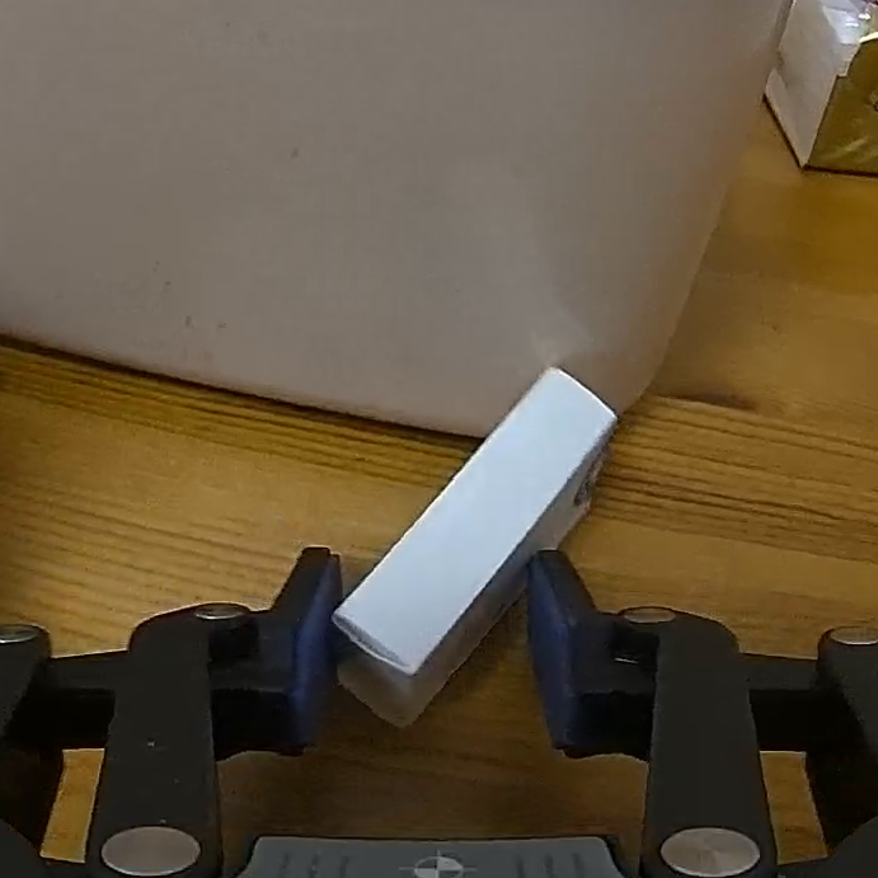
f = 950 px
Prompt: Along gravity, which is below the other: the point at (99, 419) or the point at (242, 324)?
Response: It's the point at (99, 419).

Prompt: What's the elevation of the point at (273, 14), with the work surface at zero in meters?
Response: Its height is 0.098m.

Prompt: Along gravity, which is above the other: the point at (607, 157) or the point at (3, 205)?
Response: The point at (607, 157) is higher.

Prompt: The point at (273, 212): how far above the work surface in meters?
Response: It's 0.062m up.

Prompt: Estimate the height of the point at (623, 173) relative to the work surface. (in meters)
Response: It's 0.078m up.

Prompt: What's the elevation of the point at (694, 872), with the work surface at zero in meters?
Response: It's 0.090m up.

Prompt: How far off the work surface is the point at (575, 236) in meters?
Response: Its height is 0.065m.

